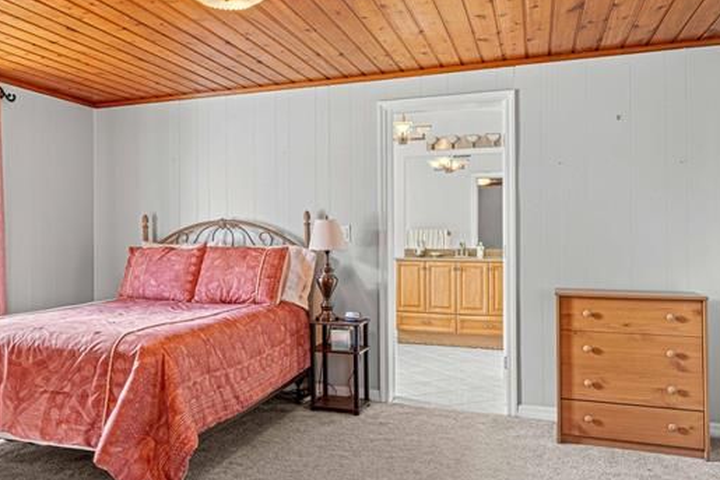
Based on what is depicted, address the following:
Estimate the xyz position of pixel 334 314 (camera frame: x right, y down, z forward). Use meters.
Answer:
(-0.20, 0.53, 5.11)

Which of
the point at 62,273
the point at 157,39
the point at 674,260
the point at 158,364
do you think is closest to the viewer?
the point at 158,364

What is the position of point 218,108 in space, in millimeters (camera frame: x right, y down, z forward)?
(-1122, -1035, 5364)

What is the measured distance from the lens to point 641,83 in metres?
4.52

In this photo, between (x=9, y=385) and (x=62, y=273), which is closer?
(x=9, y=385)

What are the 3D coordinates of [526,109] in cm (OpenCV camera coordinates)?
(107, -86, 474)

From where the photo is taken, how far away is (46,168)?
203 inches

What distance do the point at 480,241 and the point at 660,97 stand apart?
12.6ft

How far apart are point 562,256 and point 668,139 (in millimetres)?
945

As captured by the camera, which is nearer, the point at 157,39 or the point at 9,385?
the point at 9,385

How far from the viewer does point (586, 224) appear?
4.64 metres

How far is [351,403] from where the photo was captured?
486 centimetres

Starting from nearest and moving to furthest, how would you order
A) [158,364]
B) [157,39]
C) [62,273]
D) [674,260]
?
1. [158,364]
2. [157,39]
3. [674,260]
4. [62,273]

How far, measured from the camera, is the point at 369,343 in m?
5.02

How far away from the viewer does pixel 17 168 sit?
15.9 ft

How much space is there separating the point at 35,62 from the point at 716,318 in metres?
4.48

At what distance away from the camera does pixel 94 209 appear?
5.71m

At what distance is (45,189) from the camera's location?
5.15 meters

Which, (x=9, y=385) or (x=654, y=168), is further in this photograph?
(x=654, y=168)

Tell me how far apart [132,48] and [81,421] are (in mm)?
2164

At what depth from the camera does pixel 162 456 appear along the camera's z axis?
3.00 m

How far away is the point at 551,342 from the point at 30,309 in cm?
371

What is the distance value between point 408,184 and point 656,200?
4.17m
